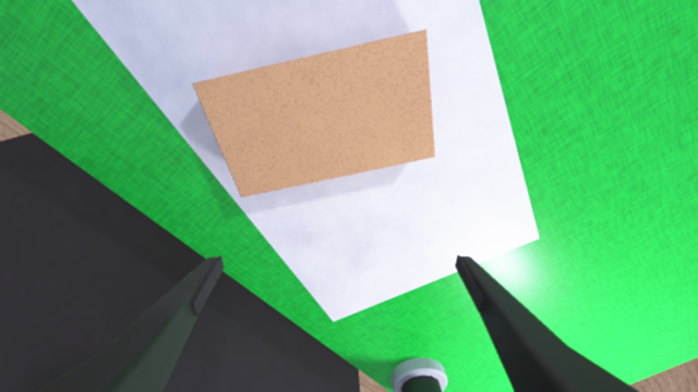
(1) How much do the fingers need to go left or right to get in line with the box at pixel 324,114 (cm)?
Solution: Left: 1.4 centimetres
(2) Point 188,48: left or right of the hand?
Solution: Left
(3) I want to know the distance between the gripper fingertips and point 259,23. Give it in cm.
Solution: 23.4 centimetres
